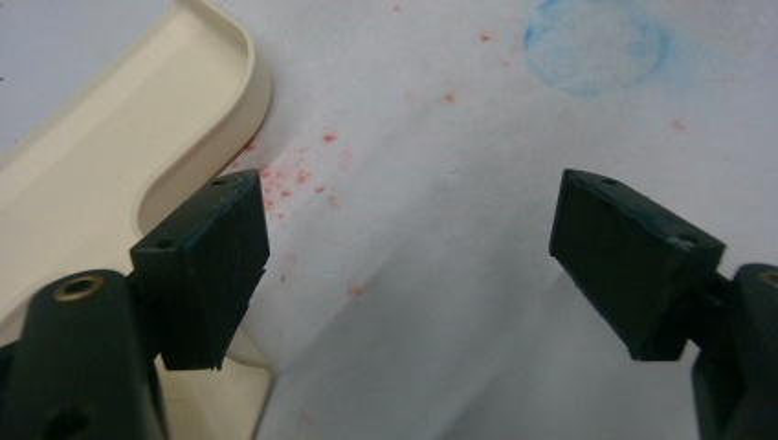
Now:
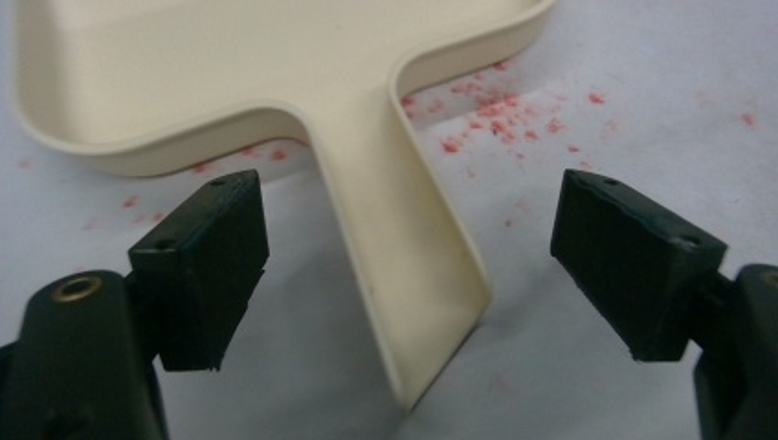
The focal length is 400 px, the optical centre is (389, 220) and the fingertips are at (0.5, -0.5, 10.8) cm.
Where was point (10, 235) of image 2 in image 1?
out of view
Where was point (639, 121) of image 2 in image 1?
[366, 140]
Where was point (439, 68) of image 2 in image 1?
[191, 178]
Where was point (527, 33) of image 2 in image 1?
[256, 110]
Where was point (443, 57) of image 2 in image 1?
[184, 171]
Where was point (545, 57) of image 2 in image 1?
[283, 121]
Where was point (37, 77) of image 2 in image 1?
out of view
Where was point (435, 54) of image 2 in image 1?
[174, 172]
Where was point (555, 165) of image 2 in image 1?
[307, 212]
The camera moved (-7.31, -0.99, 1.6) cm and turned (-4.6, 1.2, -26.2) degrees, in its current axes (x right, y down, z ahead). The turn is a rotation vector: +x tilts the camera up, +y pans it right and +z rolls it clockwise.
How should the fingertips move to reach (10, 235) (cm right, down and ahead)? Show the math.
Match in image 1: out of view, so can't triangulate
Depth by eye ~ 11.5 cm
Right of the camera = (x - centre x) * depth / focal length = (10 - 389) * 11.5 / 400 = -10.9 cm
Down from the camera = (y - centre y) * depth / focal length = (235 - 220) * 11.5 / 400 = 0.4 cm
From the fingertips = (right, down, depth) - fingertips = (-10.9, 0.4, 11.5) - (0.5, -0.5, 10.8) = (-11.4, 0.9, 0.7) cm
Would the fingertips close on that exact spot? no
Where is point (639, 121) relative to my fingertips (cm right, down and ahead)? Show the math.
Match in image 1: (366, 140)
Lens distortion: small
With the camera's turn undone = (366, 140) rotated by (4.6, -1.2, 26.2) degrees = (403, 103)
Parallax in x = 403 - 639 = -236 px
Pixels from centre = 403 - 389 = 14 px
Depth = (focal length * move right - pixels from centre * move ahead) / parallax = (400 * (-7.31) - 14 * 1.6) / (-236) = (-2924 - 22.4) / (-236) = -2946.4 / (-236) = 12.5 cm
Right of the camera = (x - centre x) * depth / focal length = (639 - 389) * 12.5 / 400 = 7.8 cm
Down from the camera = (y - centre y) * depth / focal length = (121 - 220) * 12.5 / 400 = -3.1 cm
From the fingertips = (right, down, depth) - fingertips = (7.8, -3.1, 12.5) - (0.5, -0.5, 10.8) = (7.3, -2.6, 1.7) cm
Would the fingertips close on that exact spot? no
